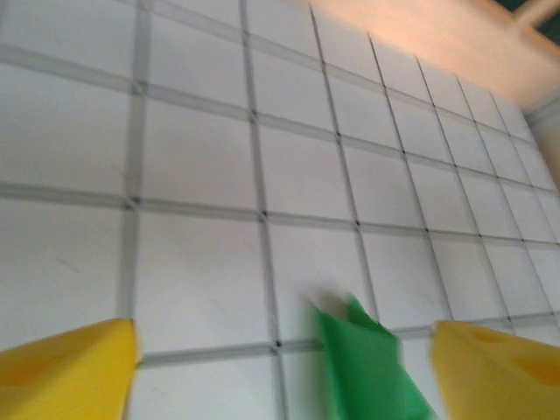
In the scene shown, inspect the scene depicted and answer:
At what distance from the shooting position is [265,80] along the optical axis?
343 millimetres

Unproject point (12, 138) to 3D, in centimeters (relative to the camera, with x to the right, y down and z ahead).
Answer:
(-16.5, -4.6, 21.3)

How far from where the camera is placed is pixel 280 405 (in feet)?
0.753

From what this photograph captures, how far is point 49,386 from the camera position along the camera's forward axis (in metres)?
0.061

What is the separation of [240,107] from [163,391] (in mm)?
232

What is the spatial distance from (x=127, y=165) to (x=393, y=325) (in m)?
0.254

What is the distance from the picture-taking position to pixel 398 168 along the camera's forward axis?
398mm

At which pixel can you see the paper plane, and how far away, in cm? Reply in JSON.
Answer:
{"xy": [367, 367], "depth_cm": 24.8}

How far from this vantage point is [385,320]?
0.302 meters

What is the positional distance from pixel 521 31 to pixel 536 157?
0.229 m

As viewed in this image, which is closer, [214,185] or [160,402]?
[160,402]

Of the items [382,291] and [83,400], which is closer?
[83,400]

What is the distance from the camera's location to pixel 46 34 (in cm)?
25.0

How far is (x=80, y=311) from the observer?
0.639 feet

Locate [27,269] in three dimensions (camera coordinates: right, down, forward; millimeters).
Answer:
(-140, 32, 191)

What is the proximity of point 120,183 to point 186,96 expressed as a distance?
99 millimetres

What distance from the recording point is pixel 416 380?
293mm

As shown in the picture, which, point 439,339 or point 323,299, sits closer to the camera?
point 439,339
